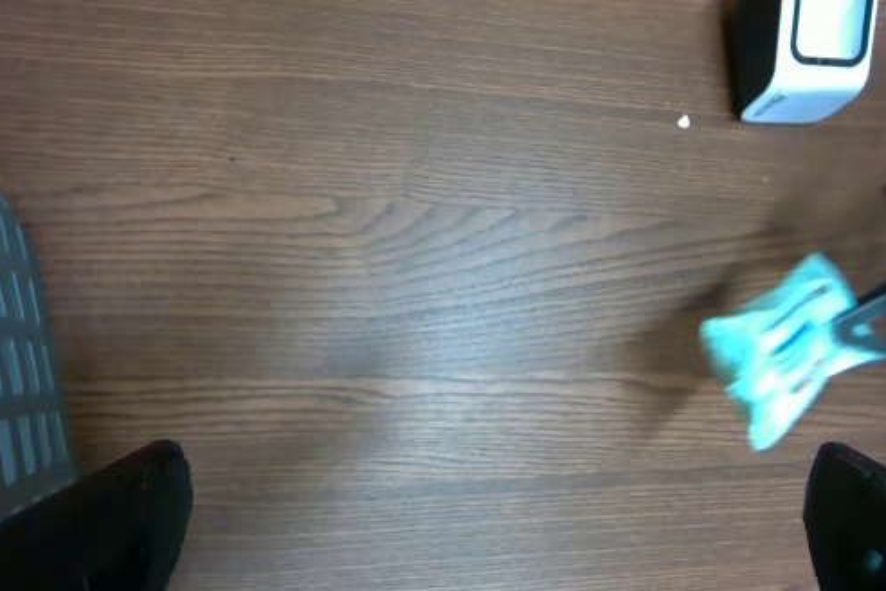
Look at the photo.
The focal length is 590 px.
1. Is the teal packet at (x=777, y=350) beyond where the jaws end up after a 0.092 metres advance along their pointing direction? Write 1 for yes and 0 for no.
1
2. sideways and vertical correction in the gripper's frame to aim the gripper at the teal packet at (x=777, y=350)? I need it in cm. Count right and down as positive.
17.5, 12.9
